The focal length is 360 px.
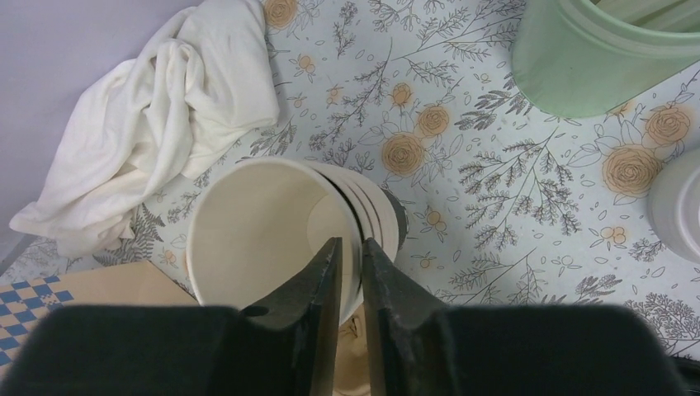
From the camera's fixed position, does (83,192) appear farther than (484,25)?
Yes

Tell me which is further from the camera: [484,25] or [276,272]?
[484,25]

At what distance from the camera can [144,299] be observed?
1.228ft

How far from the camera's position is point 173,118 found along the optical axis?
13.35 inches

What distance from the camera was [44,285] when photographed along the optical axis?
316mm

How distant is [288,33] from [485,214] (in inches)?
10.52

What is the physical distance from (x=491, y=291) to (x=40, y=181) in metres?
0.550

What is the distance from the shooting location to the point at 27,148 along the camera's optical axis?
399mm

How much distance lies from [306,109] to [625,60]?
26.4 centimetres

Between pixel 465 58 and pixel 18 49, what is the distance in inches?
15.41

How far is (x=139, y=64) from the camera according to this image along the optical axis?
1.114 ft

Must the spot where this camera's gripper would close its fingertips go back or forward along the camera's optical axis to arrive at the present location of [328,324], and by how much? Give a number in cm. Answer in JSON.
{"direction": "back", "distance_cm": 5.5}

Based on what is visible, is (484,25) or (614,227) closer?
(614,227)

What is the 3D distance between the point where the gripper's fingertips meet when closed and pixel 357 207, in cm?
1.7

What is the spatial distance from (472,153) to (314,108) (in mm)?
160

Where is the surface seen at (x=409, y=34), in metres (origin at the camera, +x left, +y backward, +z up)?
(-0.052, -0.330, 0.156)

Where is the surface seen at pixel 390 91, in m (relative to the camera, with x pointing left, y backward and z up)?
(-0.035, -0.336, 0.105)

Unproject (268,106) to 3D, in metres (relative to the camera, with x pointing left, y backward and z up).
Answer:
(0.079, -0.334, 0.089)

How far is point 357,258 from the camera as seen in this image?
0.474 ft

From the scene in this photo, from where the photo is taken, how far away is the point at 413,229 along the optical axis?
331 millimetres

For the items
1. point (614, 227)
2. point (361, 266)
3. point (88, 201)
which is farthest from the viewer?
point (88, 201)

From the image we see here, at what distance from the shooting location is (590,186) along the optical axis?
0.938 ft

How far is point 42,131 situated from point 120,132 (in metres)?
0.116

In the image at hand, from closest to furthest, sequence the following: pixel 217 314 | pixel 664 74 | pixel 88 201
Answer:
pixel 217 314
pixel 664 74
pixel 88 201

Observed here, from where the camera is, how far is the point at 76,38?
1.082ft

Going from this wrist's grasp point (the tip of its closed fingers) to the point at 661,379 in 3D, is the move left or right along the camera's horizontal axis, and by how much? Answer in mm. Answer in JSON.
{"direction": "right", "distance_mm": 26}

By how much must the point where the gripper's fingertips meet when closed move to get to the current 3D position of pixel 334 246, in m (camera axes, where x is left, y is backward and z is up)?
(0.006, 0.011, 0.001)
